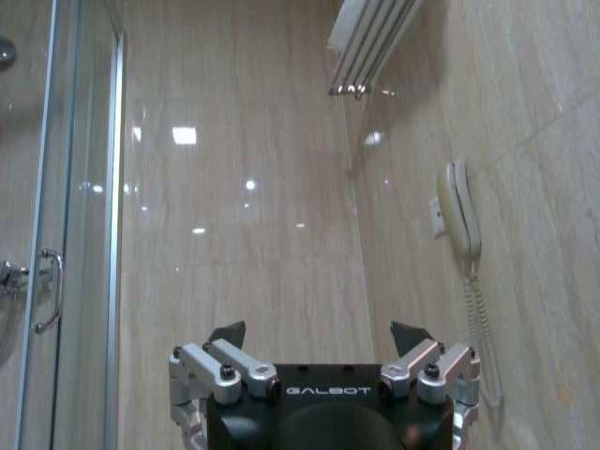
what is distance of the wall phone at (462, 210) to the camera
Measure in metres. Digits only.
0.87
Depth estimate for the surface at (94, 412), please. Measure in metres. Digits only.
1.10
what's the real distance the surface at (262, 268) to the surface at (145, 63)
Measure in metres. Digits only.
0.92
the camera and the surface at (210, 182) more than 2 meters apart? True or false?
false
